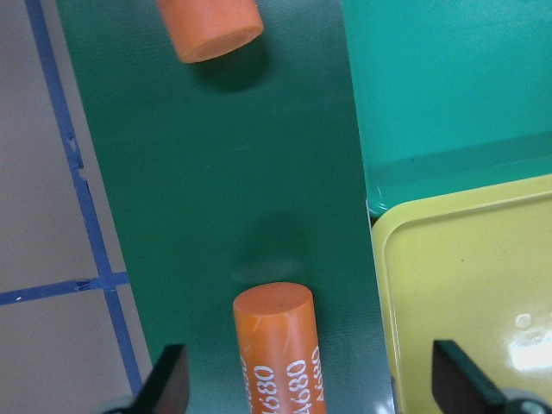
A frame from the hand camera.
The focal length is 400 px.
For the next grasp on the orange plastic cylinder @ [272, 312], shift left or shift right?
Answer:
left
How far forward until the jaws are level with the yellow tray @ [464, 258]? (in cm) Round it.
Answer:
around 17 cm
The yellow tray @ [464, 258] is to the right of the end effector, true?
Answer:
yes
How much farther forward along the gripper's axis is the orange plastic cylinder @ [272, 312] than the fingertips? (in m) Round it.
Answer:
around 0.04 m
